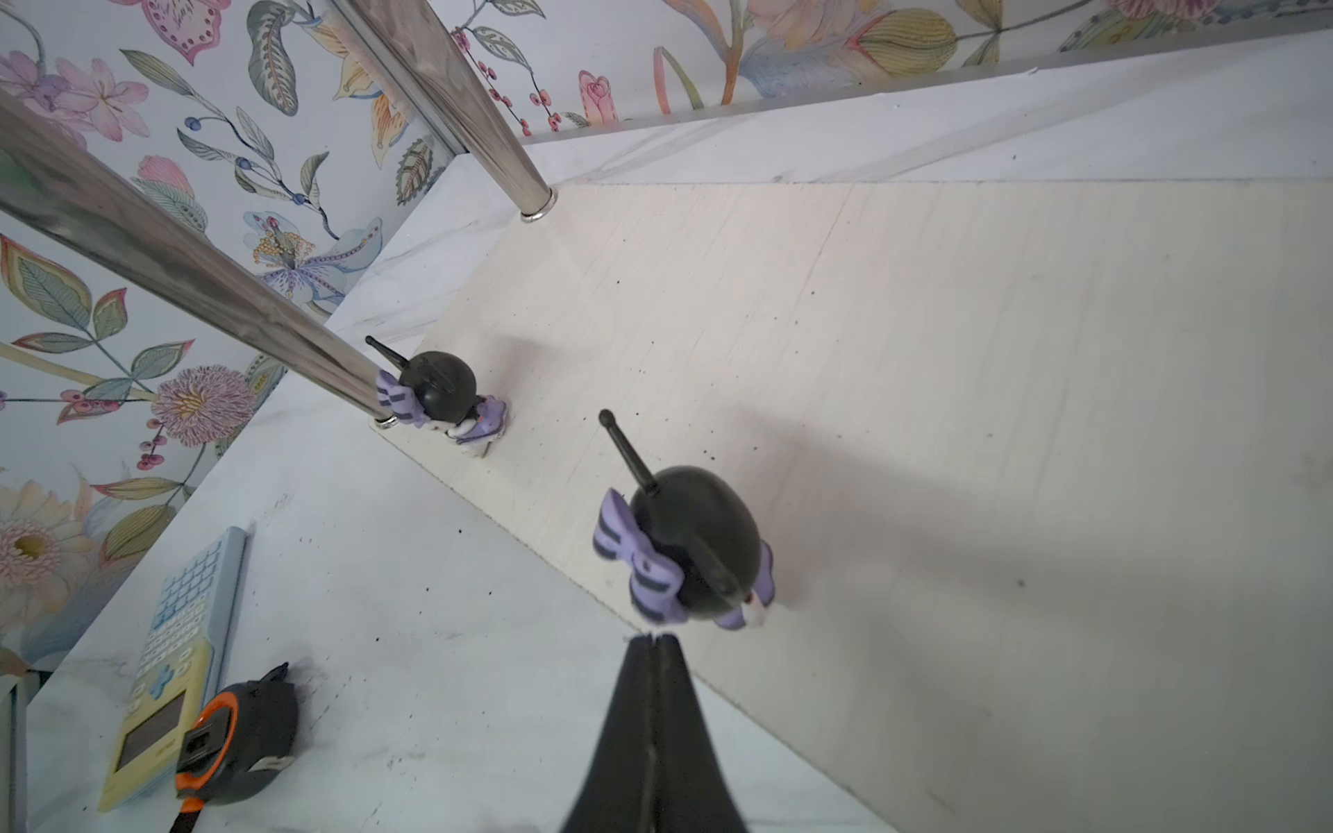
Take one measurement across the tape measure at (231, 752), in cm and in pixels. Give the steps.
Actual size ≈ 5.6 cm
Edge pixels: (205, 707), (255, 793)
Size in the image = √((255 - 205)² + (793 - 707)²) = 99 px
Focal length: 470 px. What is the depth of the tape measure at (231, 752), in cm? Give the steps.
Distance from the camera = focal length · actual size / size in the image = 470 · 5.6 / 99 = 26.6 cm
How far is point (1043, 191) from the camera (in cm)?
16.7
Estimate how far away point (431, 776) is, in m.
0.231
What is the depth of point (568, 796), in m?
0.200
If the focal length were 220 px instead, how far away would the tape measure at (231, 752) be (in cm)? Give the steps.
Distance from the camera = focal length · actual size / size in the image = 220 · 5.6 / 99 = 12.4 cm
